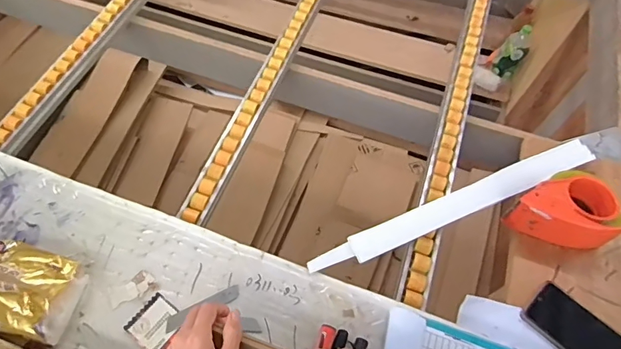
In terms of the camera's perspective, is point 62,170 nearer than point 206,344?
No

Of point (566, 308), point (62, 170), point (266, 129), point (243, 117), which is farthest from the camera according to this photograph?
point (266, 129)

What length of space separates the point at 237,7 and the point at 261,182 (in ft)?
2.768

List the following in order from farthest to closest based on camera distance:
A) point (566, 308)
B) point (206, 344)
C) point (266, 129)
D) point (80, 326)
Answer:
point (266, 129), point (566, 308), point (80, 326), point (206, 344)

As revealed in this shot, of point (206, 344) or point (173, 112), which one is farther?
point (173, 112)

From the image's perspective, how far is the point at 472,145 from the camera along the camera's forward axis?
2.950 feet

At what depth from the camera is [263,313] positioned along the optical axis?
55.6 centimetres

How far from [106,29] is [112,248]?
504mm

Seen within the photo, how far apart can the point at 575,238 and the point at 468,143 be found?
0.271 m

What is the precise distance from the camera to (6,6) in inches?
40.12

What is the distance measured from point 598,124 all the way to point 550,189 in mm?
361

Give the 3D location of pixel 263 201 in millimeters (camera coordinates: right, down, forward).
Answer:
(-146, 81, 1298)

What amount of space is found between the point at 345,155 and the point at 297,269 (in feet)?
2.737

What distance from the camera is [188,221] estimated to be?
0.647 m

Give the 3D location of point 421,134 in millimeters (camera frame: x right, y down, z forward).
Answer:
(212, -77, 893)

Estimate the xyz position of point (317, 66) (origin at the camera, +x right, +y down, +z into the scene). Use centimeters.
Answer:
(1.7, -42.1, 173.7)

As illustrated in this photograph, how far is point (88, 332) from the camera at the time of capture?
517 mm

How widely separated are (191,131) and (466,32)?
89.3 cm

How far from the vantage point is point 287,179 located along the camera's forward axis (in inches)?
53.28

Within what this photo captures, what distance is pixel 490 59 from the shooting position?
5.669 feet

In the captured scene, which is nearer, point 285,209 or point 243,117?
point 243,117

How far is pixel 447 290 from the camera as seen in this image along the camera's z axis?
1.183m

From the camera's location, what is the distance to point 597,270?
2.298 feet
